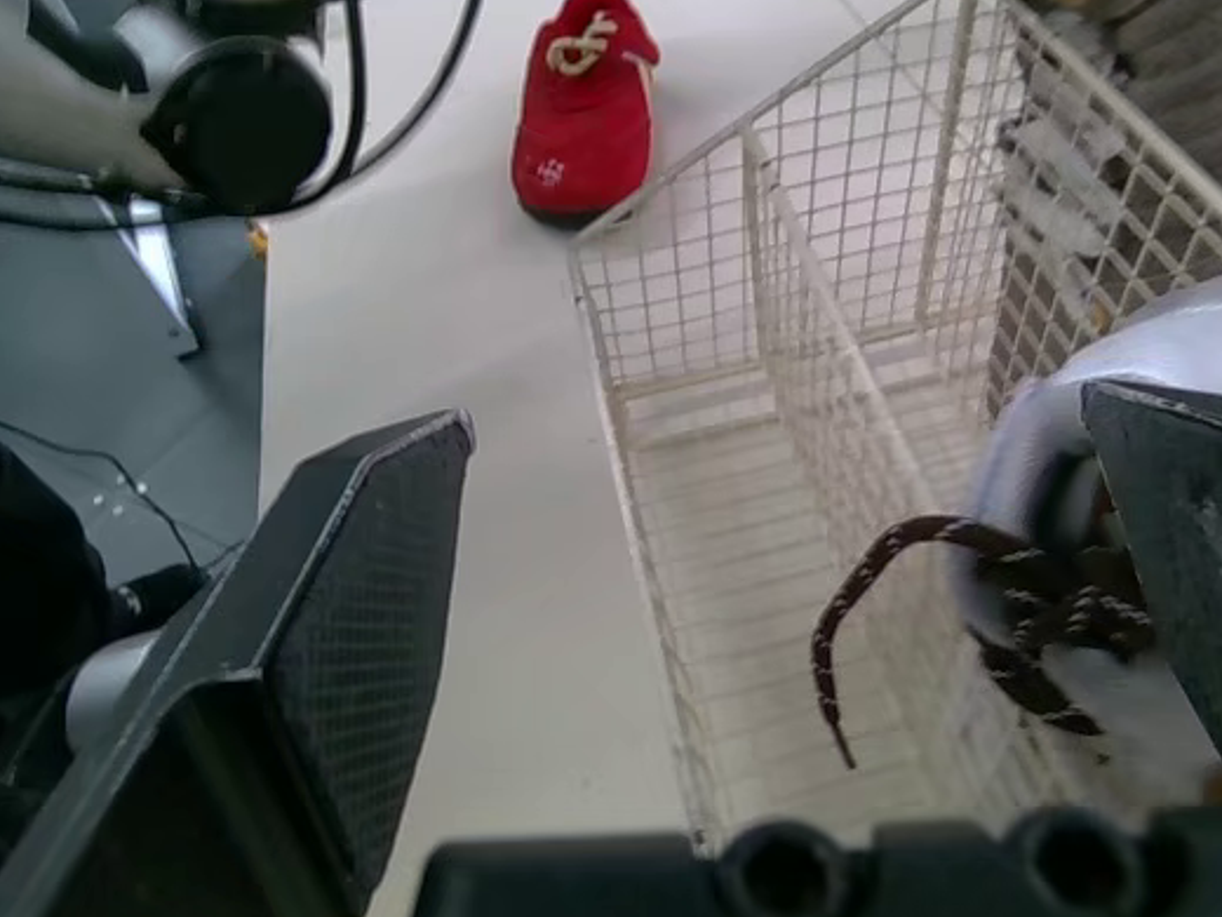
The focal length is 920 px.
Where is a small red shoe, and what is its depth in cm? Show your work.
Pixel: (581, 158)
Endpoints: (522, 99), (649, 110)
Span in pixels = √((649 - 522)² + (110 - 99)²) = 127 px
Real span ≈ 7.0 cm
Distance from the camera = focal length × real span / span in pixels = 920 × 7.0 / 127 = 50.7 cm
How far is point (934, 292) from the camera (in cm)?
41.4
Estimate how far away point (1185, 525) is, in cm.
8.4
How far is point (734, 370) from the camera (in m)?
0.41
